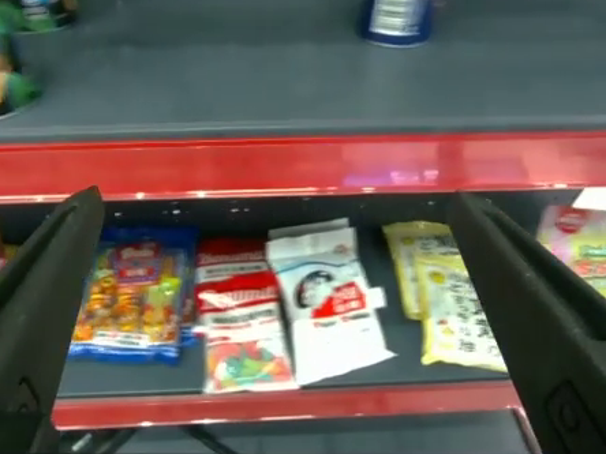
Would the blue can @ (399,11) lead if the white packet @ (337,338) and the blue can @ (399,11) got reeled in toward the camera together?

yes

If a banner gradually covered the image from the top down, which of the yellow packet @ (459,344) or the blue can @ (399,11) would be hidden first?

the blue can

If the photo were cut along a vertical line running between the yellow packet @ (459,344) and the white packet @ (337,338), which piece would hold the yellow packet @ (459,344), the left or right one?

right

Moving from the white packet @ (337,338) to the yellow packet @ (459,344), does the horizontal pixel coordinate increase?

yes

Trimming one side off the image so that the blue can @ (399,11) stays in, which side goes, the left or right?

left

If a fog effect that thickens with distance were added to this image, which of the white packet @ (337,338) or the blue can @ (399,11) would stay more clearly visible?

the blue can

